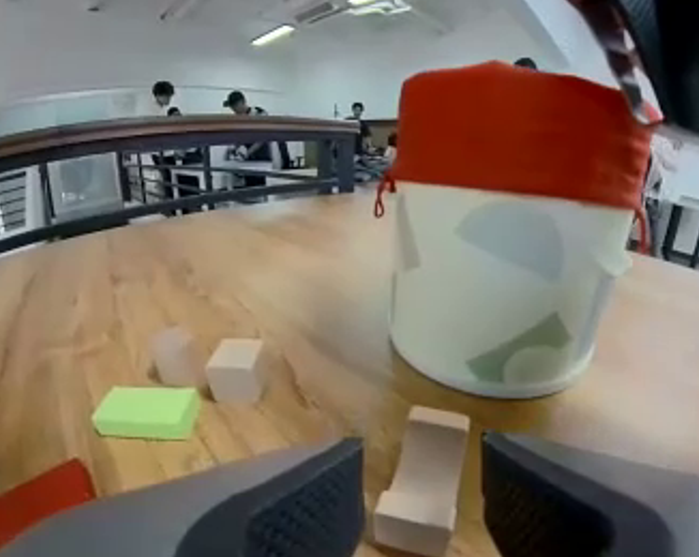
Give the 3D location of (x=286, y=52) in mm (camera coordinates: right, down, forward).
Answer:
(-1386, -4359, 5650)

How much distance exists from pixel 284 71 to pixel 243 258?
265.79 inches

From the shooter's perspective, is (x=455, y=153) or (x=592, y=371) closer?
(x=455, y=153)

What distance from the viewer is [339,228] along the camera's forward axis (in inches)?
24.19

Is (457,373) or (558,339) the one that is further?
(457,373)

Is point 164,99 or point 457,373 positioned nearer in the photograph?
point 457,373

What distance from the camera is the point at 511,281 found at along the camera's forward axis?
6.32 inches

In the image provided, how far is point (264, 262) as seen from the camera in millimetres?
441

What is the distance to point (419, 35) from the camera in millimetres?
4028

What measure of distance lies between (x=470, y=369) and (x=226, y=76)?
659.2cm

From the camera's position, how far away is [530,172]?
13.5cm

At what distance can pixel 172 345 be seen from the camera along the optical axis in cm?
20.8

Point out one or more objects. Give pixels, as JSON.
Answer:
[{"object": "black metal railing", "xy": [63, 151]}]

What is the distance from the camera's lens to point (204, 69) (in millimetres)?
4960

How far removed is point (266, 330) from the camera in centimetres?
27.9

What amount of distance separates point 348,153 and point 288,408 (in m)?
1.17

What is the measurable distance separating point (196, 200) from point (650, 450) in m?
1.06

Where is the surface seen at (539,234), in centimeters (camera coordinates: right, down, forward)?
(9.6, -2.3, 14.6)
